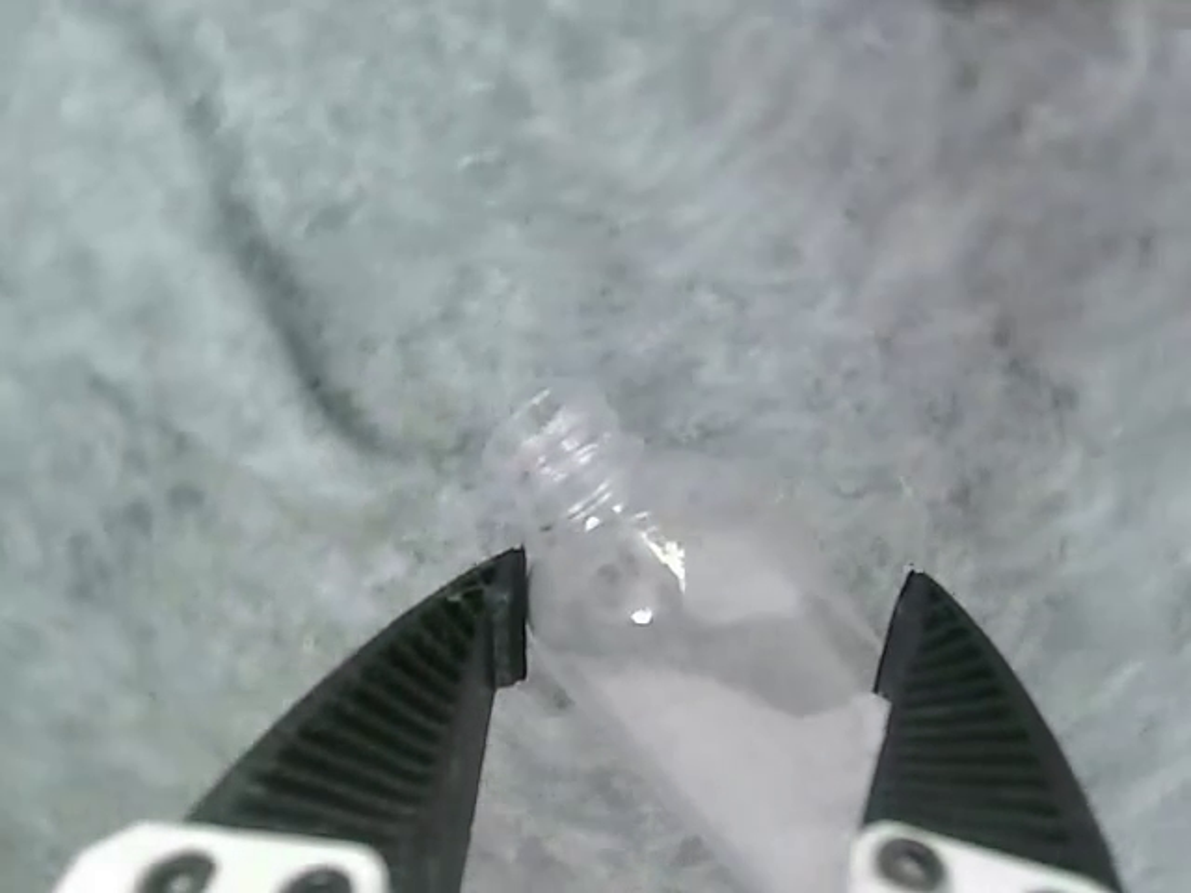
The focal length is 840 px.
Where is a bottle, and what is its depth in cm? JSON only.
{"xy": [689, 624], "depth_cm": 13.6}
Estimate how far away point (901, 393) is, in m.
0.141
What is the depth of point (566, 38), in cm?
11.9
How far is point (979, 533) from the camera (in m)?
0.151
